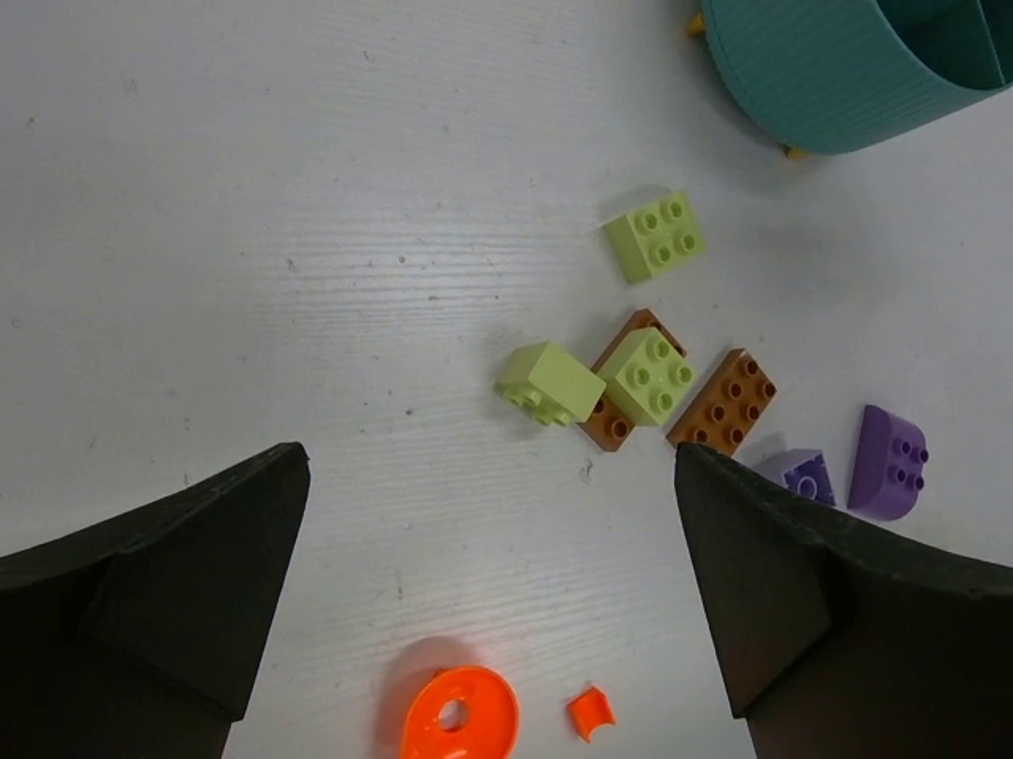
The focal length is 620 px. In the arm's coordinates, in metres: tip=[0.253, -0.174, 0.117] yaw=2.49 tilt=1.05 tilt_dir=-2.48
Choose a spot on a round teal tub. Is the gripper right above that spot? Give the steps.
Round teal tub: at (831, 75)
Where the gripper would land: (388, 454)
Gap right in the picture ≈ 0.177 m
Gap up in the picture ≈ 0.164 m
Picture right, in the arm's axes = (cos(yaw), sin(yaw)) = (cos(2.49), sin(2.49)) = (-0.795, 0.606)
Picture up, in the arm's axes = (-sin(yaw), cos(yaw)) = (-0.606, -0.795)
Move = gap right * picture right + gap up * picture up = 0.177 * (-0.795, 0.606) + 0.164 * (-0.606, -0.795) = (-0.240, -0.023) m
New position = tip + move = (0.253, -0.174) + (-0.240, -0.023) = (0.013, -0.197) m
Length of the move = sqrt((-0.240)^2 + (-0.023)^2) = 0.241 m
Lined up (within 0.02 m)? 0.241 >= 0.02, so no
